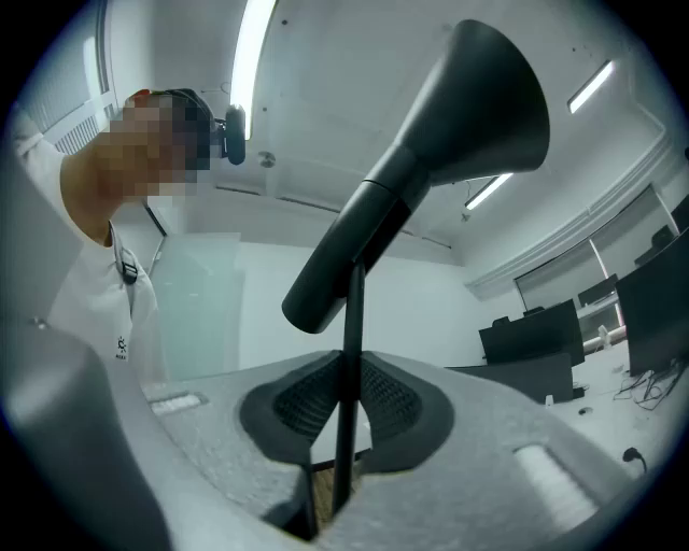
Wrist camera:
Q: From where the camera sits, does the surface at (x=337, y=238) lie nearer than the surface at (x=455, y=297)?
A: yes
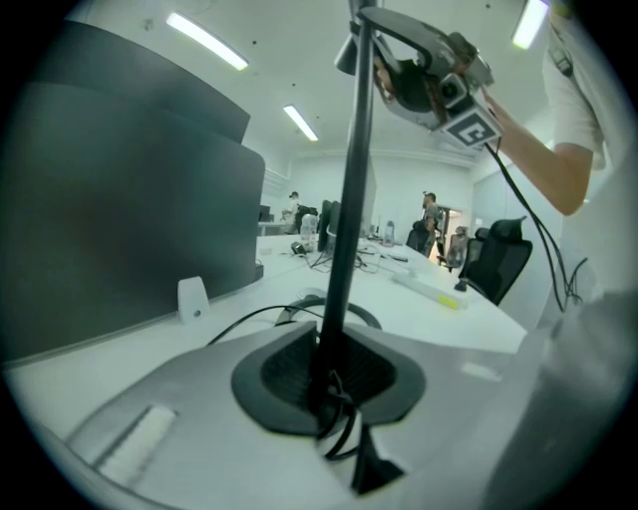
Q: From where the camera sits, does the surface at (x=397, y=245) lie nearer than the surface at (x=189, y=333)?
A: no
